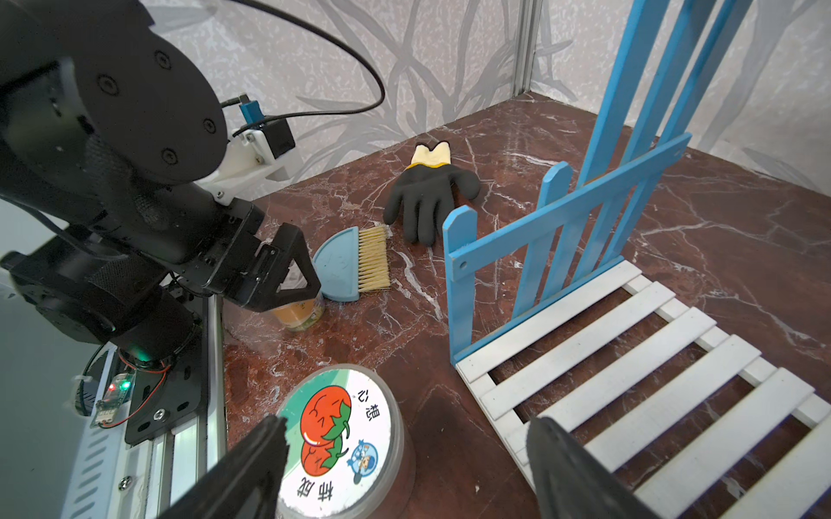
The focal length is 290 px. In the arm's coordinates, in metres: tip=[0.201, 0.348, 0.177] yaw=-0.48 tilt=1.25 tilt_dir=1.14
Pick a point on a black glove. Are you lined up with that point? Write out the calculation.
Black glove: at (422, 190)
Where the gripper would land if lowered straight down: (442, 510)
Gap right in the picture: about 0.000 m
Gap up in the picture: about 0.338 m
Picture right, in the arm's axes = (cos(yaw), sin(yaw)) = (cos(-0.48), sin(-0.48)) = (0.887, -0.462)
Picture up, in the arm's axes = (-sin(yaw), cos(yaw)) = (0.462, 0.887)
Move = gap right * picture right + gap up * picture up = 0.000 * (0.887, -0.462) + 0.338 * (0.462, 0.887) = (0.156, 0.300) m
Goal = tip + move = (0.201, 0.348) + (0.156, 0.300) = (0.357, 0.648) m
Length of the move = sqrt(0.156^2 + 0.300^2) = 0.338 m
Lined up (within 0.02 m)? 0.338 >= 0.02, so no
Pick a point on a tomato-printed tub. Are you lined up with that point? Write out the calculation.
Tomato-printed tub: at (350, 463)
Where the gripper would land if lowered straight down: (442, 510)
Gap right in the picture: about -0.045 m
Gap up in the picture: about 0.009 m
Picture right, in the arm's axes = (cos(yaw), sin(yaw)) = (cos(-0.48), sin(-0.48)) = (0.887, -0.462)
Picture up, in the arm's axes = (-sin(yaw), cos(yaw)) = (0.462, 0.887)
Move = gap right * picture right + gap up * picture up = -0.045 * (0.887, -0.462) + 0.009 * (0.462, 0.887) = (-0.036, 0.029) m
Goal = tip + move = (0.201, 0.348) + (-0.036, 0.029) = (0.165, 0.377) m
Length of the move = sqrt((-0.036)^2 + 0.029^2) = 0.046 m
Lined up (within 0.02 m)? 0.046 >= 0.02, so no
